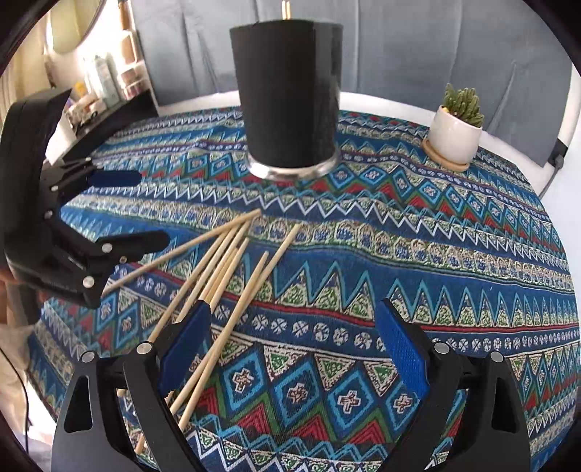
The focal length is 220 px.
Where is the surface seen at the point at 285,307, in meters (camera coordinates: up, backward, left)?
(-0.046, -0.152, 0.003)

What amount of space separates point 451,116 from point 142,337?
0.405m

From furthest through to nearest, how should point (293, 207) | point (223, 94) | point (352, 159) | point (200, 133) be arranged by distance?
point (223, 94) > point (200, 133) > point (352, 159) > point (293, 207)

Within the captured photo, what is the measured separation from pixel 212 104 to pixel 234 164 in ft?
1.277

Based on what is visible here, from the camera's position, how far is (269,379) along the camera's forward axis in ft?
0.403

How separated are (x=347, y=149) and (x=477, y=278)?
216 mm

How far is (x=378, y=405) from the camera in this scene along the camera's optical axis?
0.347 feet

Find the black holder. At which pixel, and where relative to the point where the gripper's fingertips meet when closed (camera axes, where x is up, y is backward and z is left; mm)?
(290,97), offset (160, -34, 1)

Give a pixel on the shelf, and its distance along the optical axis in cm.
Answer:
[128,111], 43.4 cm

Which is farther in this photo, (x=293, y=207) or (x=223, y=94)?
(x=223, y=94)

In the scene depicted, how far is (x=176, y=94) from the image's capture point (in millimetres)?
479

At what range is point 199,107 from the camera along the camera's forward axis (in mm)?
507

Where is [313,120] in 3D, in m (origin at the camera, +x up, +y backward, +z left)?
(0.113, -0.185, -0.022)

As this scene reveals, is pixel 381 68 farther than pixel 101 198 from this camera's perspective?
Yes

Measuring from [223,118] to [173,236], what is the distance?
0.269m

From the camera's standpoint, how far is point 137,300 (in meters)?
0.156

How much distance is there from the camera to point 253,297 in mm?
157

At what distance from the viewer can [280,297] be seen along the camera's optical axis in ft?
0.512

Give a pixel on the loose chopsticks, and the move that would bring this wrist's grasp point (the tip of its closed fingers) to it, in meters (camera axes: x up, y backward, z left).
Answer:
(225, 261), offset (0.020, -0.045, 0.053)

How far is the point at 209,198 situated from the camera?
0.223 metres
